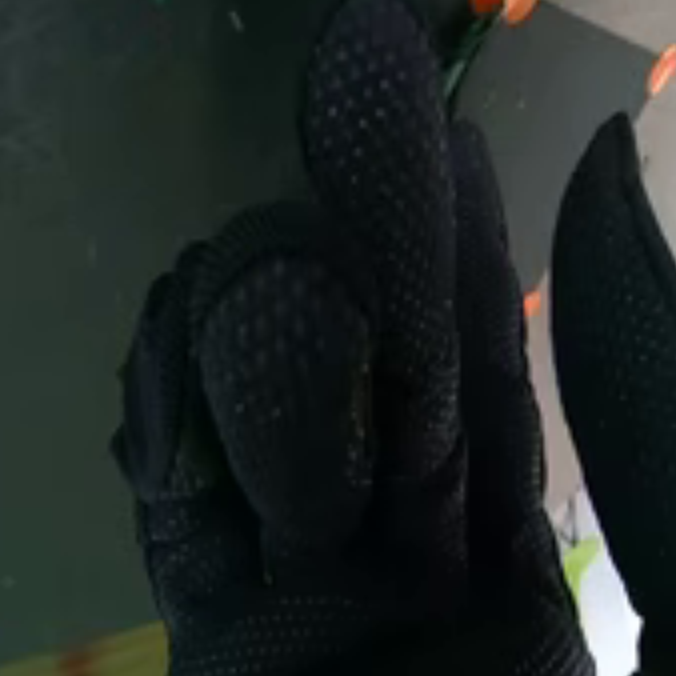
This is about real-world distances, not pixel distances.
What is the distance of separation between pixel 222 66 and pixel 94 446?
4.99 inches

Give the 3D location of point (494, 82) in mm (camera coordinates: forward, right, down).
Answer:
(169, 60, -55)

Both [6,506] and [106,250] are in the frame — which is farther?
[6,506]

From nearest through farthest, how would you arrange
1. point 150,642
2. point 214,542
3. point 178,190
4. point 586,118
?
1. point 214,542
2. point 178,190
3. point 586,118
4. point 150,642

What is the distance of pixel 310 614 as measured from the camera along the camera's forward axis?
0.069 metres

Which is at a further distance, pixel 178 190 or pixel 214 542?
pixel 178 190

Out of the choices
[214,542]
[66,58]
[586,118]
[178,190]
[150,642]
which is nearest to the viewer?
[214,542]

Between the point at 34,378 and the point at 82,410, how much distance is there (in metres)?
0.020

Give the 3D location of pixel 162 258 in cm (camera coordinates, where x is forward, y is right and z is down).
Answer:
(16.7, -6.2, -1.6)

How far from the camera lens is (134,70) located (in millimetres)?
133

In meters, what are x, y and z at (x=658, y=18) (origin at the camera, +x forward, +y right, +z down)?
(0.178, 0.133, -0.075)

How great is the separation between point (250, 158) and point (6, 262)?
79 millimetres

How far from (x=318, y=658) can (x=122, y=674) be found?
0.341 meters

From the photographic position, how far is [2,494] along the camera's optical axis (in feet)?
0.689

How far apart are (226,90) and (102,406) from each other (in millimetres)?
105

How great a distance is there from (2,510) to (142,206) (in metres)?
0.127

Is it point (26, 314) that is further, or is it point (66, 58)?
point (26, 314)

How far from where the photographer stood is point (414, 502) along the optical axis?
2.85 inches

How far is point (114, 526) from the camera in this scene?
0.245 meters

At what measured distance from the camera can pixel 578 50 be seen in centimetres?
17.4

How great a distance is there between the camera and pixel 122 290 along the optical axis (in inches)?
6.72

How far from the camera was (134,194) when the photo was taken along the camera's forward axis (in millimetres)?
152

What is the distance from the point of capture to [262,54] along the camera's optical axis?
0.457 ft
